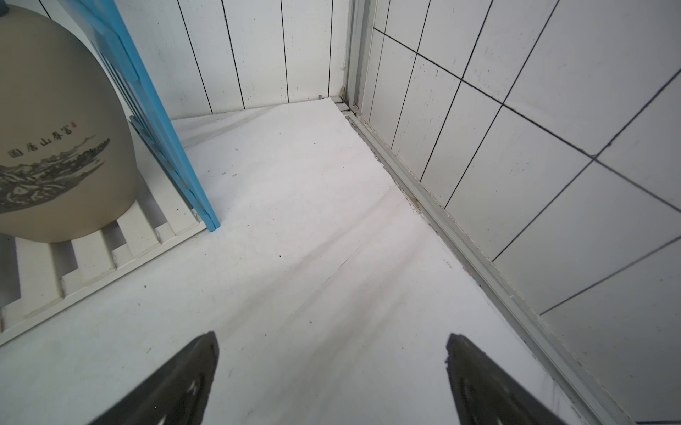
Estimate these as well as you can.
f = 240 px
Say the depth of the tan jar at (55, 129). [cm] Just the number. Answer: 13.7
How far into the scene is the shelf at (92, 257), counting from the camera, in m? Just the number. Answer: 0.188
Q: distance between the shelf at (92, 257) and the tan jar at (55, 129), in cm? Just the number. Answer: 9.7
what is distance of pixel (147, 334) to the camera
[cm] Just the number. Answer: 16.7
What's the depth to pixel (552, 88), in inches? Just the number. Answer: 7.2
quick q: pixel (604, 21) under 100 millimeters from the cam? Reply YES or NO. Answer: NO
